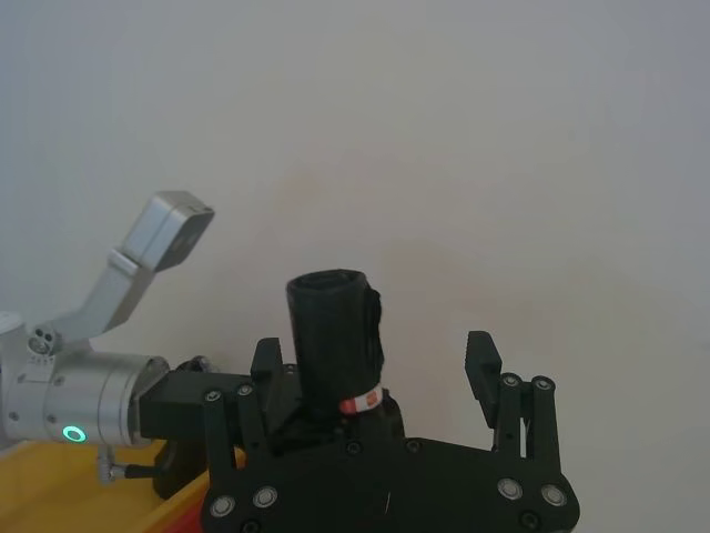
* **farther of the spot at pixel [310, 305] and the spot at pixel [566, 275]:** the spot at pixel [566, 275]
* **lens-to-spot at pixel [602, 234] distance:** 30.3 cm
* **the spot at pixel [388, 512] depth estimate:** 9.9 cm
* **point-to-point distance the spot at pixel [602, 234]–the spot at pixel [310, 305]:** 21.7 cm
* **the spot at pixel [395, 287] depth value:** 39.2 cm
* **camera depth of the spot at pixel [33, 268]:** 65.8 cm
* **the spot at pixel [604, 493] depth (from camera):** 33.5 cm
